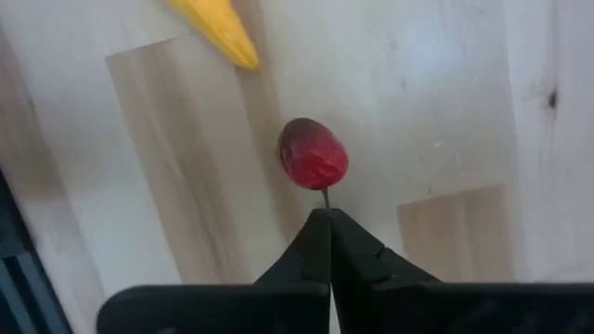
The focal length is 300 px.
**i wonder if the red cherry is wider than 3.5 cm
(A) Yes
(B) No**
B

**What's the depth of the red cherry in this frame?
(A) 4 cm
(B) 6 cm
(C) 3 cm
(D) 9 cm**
D

